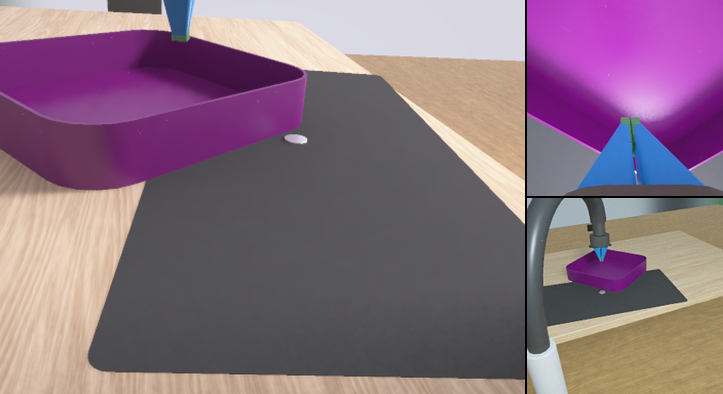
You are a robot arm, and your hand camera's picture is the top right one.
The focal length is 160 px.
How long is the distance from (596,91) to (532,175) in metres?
0.232

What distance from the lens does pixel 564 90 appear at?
8.04 inches

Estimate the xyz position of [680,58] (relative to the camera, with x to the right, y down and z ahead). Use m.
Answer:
(0.061, -0.044, 0.188)

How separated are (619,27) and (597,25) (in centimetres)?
2.2

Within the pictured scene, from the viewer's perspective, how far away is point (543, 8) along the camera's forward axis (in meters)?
0.155

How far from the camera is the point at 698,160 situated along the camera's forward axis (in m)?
0.213

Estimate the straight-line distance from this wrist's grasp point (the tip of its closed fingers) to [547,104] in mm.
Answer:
111

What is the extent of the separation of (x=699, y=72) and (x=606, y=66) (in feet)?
0.355

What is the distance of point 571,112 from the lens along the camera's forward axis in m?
0.206

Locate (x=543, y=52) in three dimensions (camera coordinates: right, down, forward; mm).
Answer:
(-91, -51, 178)

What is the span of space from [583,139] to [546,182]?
0.203 metres

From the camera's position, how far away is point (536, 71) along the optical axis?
189mm

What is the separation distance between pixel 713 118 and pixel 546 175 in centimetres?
30.3

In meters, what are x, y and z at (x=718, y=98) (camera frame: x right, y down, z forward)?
(0.117, 0.001, 0.219)

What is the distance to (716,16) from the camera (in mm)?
167

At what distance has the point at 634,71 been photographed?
7.65 inches

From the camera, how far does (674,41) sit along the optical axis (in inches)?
7.00

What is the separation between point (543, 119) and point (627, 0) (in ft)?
0.477

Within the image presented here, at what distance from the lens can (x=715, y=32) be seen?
0.574 feet
